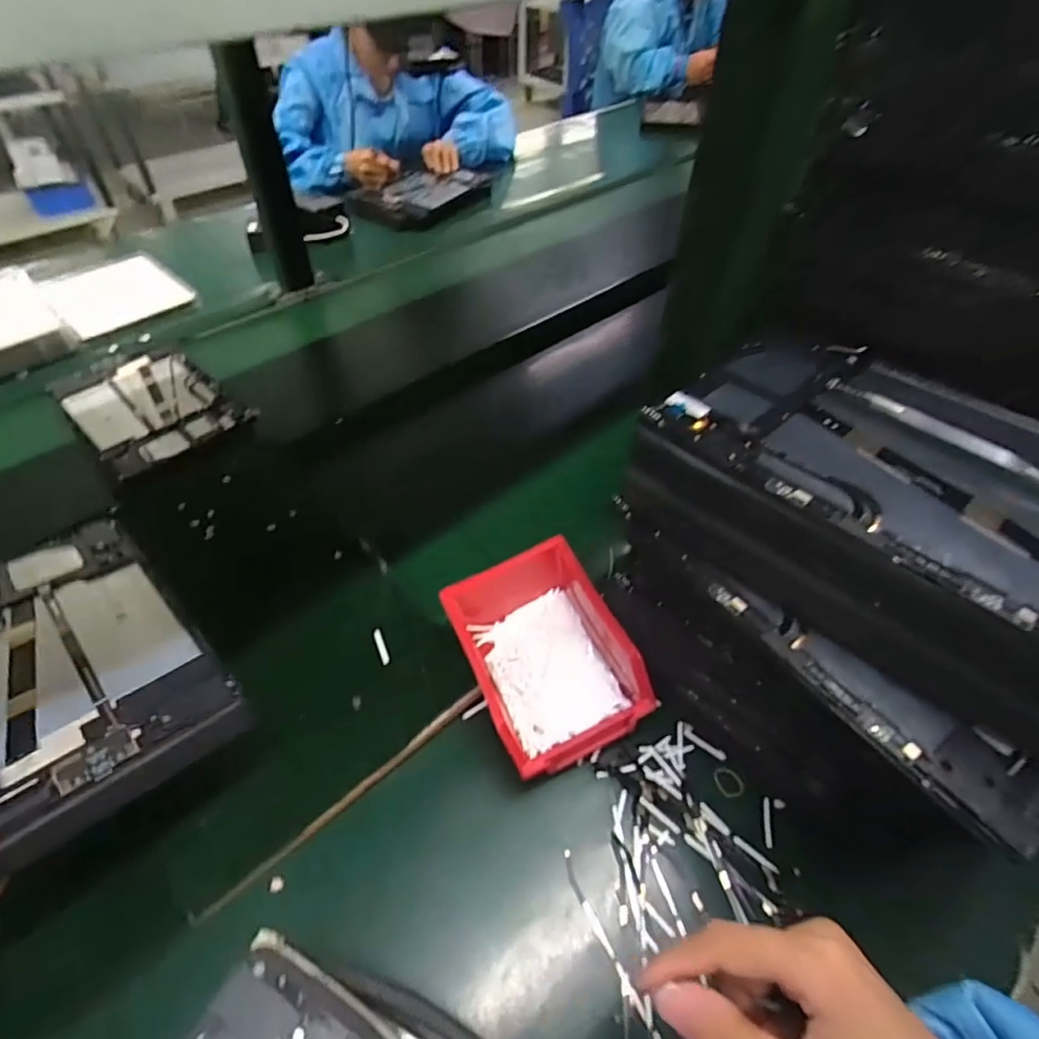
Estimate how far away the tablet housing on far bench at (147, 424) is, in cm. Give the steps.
Opposite edges: (60, 400), (256, 415)
True size ≈ 22.9 cm
Size in pixels = √((256 − 60)² + (415 − 400)²) = 197 px
Focal length ≈ 590 px
Distance from the camera = focal length × true size / size in pixels = 590 × 22.9 / 197 = 68.6 cm
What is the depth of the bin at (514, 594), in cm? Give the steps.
Opposite edges: (506, 560), (599, 751)
True size ≈ 15.9 cm
Size in pixels = √((599 − 506)² + (751 − 560)²) = 212 px
Distance from the camera = focal length × true size / size in pixels = 590 × 15.9 / 212 = 44.2 cm
